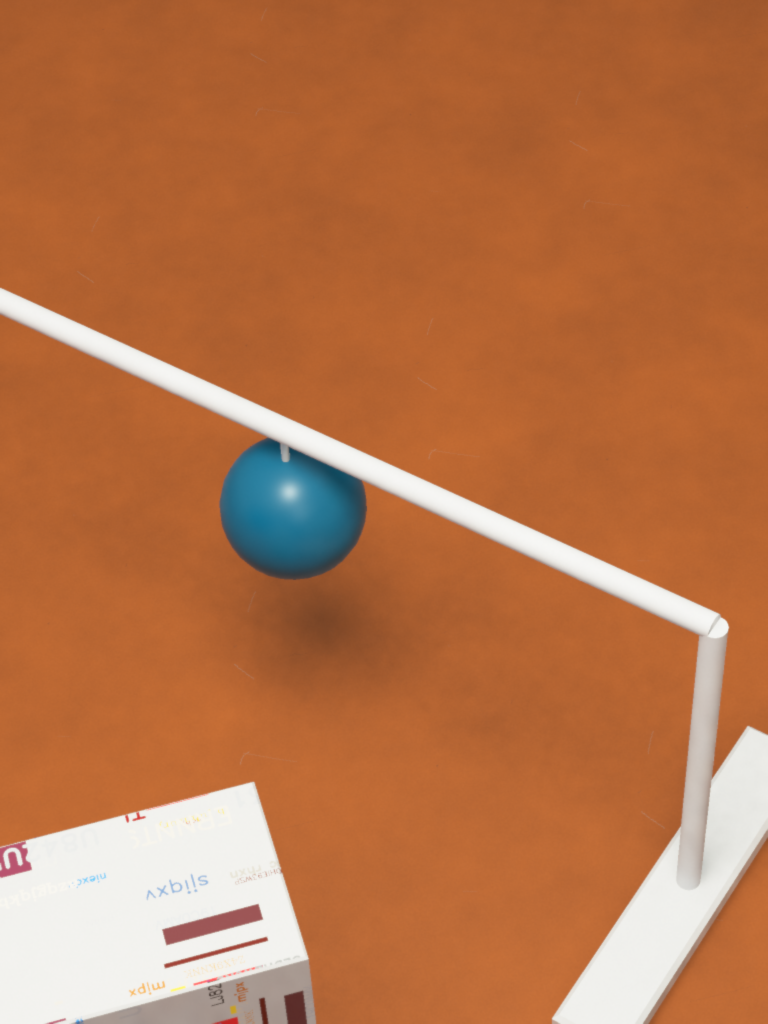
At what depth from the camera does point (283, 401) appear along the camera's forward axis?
45.31 inches

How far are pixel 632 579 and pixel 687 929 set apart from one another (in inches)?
6.73

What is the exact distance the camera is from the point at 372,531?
1095 mm

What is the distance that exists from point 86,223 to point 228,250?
0.253 feet

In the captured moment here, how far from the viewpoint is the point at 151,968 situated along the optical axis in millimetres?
683

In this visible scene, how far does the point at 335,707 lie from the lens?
3.383 feet

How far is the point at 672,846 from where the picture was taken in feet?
3.165

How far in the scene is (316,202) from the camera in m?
1.243

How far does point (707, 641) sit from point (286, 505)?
0.564 ft

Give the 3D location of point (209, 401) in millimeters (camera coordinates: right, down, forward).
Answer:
(-65, -41, 911)

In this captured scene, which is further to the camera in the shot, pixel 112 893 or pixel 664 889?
pixel 664 889

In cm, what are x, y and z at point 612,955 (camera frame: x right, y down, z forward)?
(8.8, 17.0, 93.3)

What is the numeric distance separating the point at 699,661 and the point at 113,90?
59.8 cm

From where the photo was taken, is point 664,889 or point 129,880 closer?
point 129,880

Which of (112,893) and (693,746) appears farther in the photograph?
(693,746)

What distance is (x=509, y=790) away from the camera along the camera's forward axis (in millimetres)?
1000

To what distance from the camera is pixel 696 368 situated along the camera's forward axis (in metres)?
1.155
